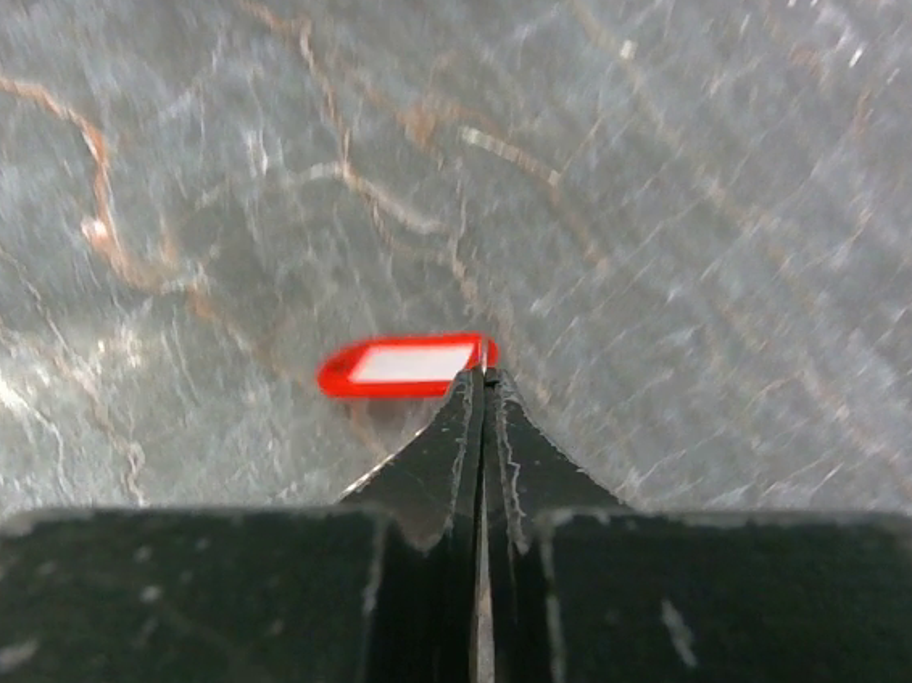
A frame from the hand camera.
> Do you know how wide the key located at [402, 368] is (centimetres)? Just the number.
1.7
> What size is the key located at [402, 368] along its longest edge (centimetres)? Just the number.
4.2
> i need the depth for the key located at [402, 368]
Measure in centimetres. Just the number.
18.0
